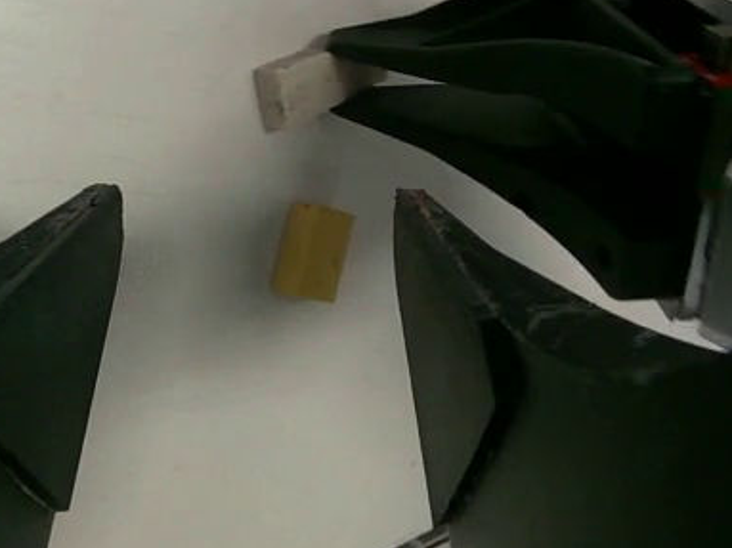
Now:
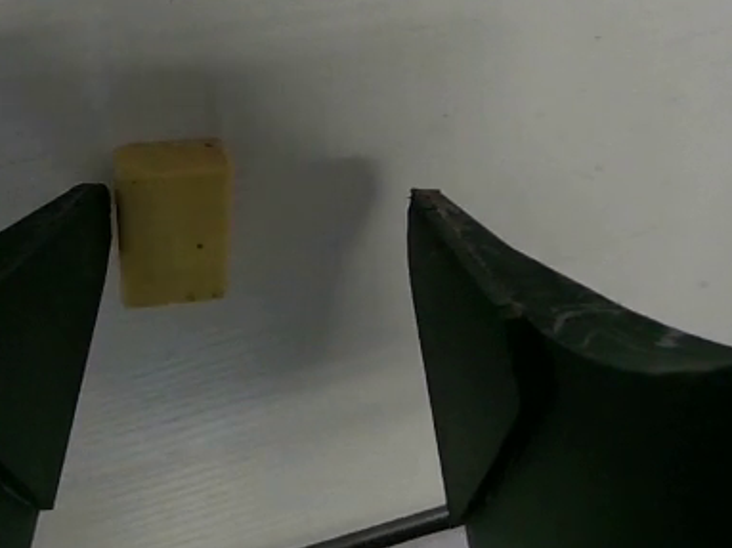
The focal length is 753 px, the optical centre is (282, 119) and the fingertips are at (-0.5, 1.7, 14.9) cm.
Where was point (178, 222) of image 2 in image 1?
[313, 251]
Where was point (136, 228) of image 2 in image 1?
[295, 252]
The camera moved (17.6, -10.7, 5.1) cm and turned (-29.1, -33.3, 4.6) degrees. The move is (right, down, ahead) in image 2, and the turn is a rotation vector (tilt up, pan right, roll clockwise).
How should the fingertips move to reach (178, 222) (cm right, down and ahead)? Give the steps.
Same point in image 1: (313, 251)
Lens distortion: small
Corrected for the turn = (313, 251) rotated by (29.1, 33.3, -4.6) degrees = (846, -198)
Disparity in x = 846 − 178 = 668 px
Pixels from centre = 846 − 282 = 564 px
Depth = (focal length × move right − pixels from centre × move ahead) ÷ disparity = (753 × 17.6 − 564 × 5.1) ÷ 668 = (13252.8 − 2876.4) ÷ 668 = 10376.4 ÷ 668 = 15.5 cm
Right of the camera = (x − centre x) × depth ÷ focal length = (178 − 282) × 15.5 ÷ 753 = -2.1 cm
Down from the camera = (y − centre y) × depth ÷ focal length = (222 − 119) × 15.5 ÷ 753 = 2.1 cm
From the fingertips = (right, down, depth) − fingertips = (-2.1, 2.1, 15.5) − (-0.5, 1.7, 14.9) = (-1.6, 0.4, 0.6) cm
Is that point where the fingertips would close? yes
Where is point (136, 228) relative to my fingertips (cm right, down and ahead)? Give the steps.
Same point in image 1: (295, 252)
Lens distortion: small
Corrected for the turn = (295, 252) rotated by (29.1, 33.3, -4.6) degrees = (817, -193)
Disparity in x = 817 − 136 = 681 px
Pixels from centre = 817 − 282 = 535 px
Depth = (focal length × move right − pixels from centre × move ahead) ÷ disparity = (753 × 17.6 − 535 × 5.1) ÷ 681 = (13252.8 − 2728.5) ÷ 681 = 10524.3 ÷ 681 = 15.5 cm
Right of the camera = (x − centre x) × depth ÷ focal length = (136 − 282) × 15.5 ÷ 753 = -3.0 cm
Down from the camera = (y − centre y) × depth ÷ focal length = (228 − 119) × 15.5 ÷ 753 = 2.2 cm
From the fingertips = (right, down, depth) − fingertips = (-3.0, 2.2, 15.5) − (-0.5, 1.7, 14.9) = (-2.5, 0.5, 0.6) cm
Is that point where the fingertips would close? maybe
